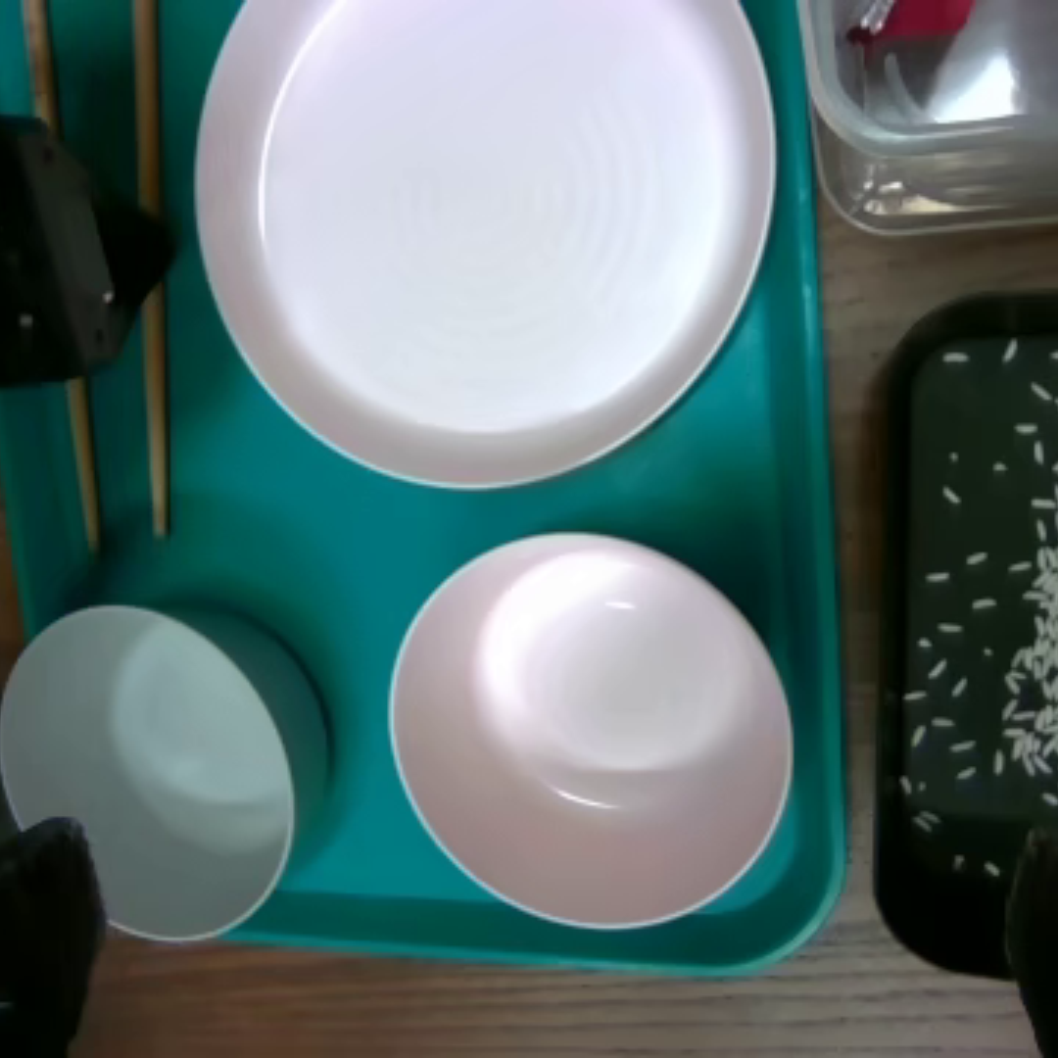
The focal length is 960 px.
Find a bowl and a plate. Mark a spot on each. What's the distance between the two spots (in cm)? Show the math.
Bowl: at (589, 700), depth ≈ 31.1 cm
Plate: at (483, 171), depth ≈ 30.4 cm
Gap in the image plane ≈ 17.3 cm
Depth gap = 31.1 - 30.4 = 0.7 cm
Distance = sqrt(gap in the image plane^2 + depth gap^2) = sqrt(17.3^2 + 0.7^2) = 17.3 cm
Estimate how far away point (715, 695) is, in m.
0.299
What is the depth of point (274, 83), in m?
0.310
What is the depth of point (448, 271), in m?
0.311
